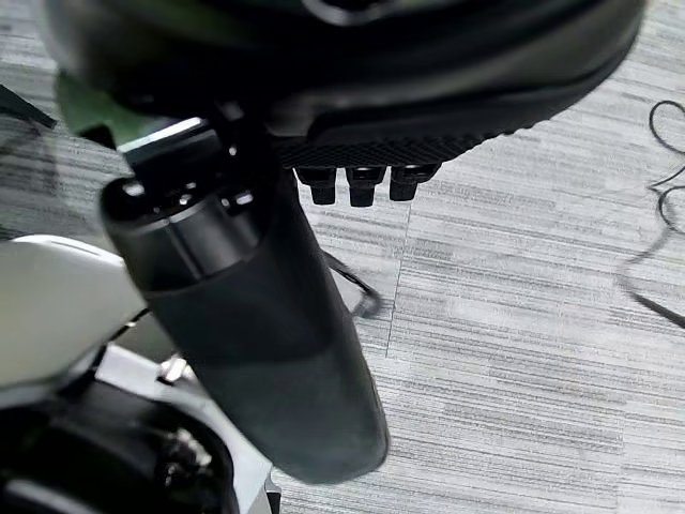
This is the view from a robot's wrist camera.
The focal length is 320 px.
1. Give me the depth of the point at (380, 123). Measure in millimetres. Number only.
63
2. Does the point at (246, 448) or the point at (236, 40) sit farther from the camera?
point at (246, 448)
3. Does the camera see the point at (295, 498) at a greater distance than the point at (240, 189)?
Yes.
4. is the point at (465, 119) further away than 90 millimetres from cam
No.
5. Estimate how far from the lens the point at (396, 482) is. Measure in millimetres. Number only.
608
